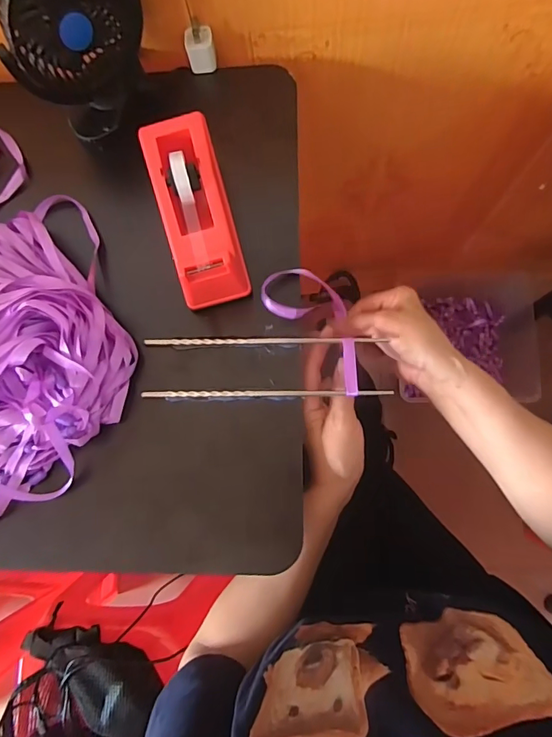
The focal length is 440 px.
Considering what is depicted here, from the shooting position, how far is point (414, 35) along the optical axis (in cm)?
46.8

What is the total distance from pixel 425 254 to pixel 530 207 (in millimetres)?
217

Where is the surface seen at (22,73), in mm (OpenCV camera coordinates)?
(-217, -252, 380)

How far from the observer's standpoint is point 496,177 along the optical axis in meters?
0.749

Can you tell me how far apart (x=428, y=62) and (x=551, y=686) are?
0.578 m

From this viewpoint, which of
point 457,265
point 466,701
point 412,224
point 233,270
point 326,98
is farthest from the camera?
point 457,265

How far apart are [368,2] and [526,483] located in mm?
471

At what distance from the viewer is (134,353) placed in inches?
15.98

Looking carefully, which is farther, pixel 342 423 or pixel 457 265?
pixel 457 265

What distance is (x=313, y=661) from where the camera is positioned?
12.28 inches

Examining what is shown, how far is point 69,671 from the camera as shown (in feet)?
1.969

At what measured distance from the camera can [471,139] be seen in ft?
2.121

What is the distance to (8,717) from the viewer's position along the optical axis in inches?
24.55

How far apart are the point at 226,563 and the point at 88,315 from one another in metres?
0.240

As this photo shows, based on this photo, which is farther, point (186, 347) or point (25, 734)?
point (25, 734)

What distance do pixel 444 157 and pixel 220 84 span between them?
0.379 m

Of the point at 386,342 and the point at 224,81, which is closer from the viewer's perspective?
the point at 386,342

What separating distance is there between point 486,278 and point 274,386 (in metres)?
0.846

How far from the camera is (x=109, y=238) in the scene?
45.7 cm

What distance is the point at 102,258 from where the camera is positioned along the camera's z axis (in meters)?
0.445

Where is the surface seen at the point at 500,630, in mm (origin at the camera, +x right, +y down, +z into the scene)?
(157, 182, 309)

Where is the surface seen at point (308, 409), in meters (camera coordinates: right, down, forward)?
(0.030, 0.038, 0.410)

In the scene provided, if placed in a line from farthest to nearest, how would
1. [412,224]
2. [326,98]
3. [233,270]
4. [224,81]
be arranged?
1. [412,224]
2. [326,98]
3. [224,81]
4. [233,270]
